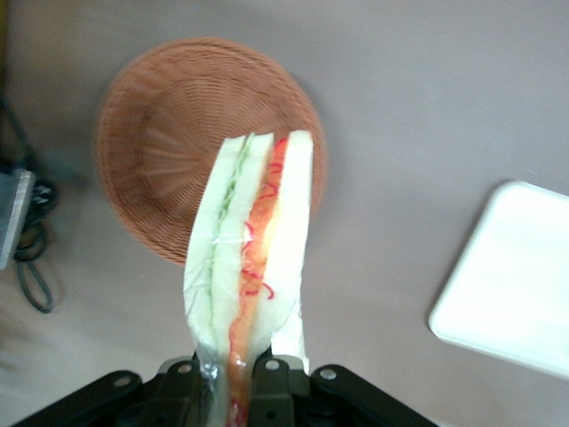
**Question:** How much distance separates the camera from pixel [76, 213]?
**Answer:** around 52.8 centimeters

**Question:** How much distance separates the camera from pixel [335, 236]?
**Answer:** around 51.6 centimeters

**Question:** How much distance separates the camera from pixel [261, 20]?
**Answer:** around 43.1 centimeters

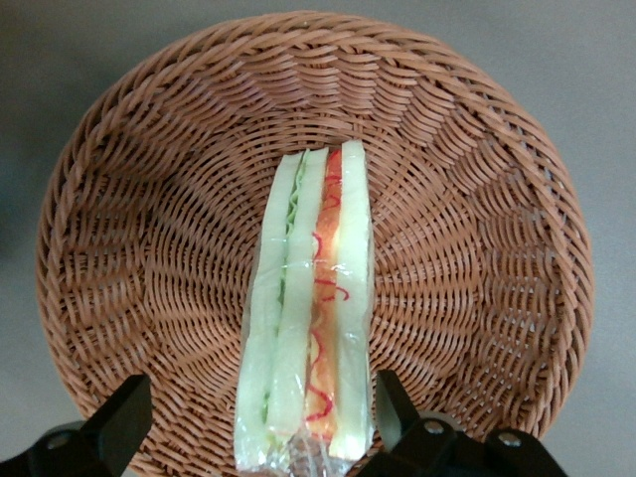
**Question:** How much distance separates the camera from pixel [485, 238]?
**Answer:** around 22.8 centimeters

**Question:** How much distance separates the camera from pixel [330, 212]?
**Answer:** around 17.8 centimeters

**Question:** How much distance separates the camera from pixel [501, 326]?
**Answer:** around 22.9 centimeters

